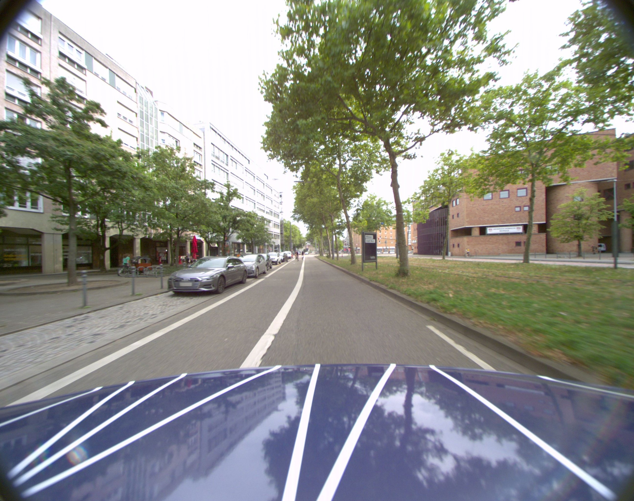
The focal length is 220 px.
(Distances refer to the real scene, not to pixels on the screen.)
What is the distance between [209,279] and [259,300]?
80.8 inches

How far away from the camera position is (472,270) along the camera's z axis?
14.8m

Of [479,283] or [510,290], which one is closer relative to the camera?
[510,290]

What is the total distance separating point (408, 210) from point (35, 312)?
39.0m

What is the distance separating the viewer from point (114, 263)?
24891mm

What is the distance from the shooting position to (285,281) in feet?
41.4

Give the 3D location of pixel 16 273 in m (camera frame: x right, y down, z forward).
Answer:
(-23.76, 1.58, 17.52)

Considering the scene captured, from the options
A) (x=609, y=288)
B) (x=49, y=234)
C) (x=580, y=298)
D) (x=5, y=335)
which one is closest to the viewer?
(x=5, y=335)

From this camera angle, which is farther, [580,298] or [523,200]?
[523,200]

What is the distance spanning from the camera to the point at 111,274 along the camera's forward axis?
646 inches

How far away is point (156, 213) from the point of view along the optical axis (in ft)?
53.4

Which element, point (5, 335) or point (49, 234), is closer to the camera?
point (5, 335)

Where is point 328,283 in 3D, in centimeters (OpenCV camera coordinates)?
(55, 156, 1151)

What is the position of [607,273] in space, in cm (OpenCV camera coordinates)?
(1454, 104, 1119)

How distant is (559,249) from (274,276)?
5272 centimetres

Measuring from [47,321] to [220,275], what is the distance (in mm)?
4441

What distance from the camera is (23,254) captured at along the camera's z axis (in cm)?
1790

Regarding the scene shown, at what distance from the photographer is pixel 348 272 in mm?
14887

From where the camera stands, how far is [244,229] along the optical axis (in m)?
24.3

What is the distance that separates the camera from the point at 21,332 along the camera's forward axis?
481 cm

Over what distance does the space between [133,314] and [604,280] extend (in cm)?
1786

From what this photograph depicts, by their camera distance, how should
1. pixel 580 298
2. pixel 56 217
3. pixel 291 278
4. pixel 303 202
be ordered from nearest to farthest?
1. pixel 580 298
2. pixel 291 278
3. pixel 56 217
4. pixel 303 202

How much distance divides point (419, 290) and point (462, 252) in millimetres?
48078
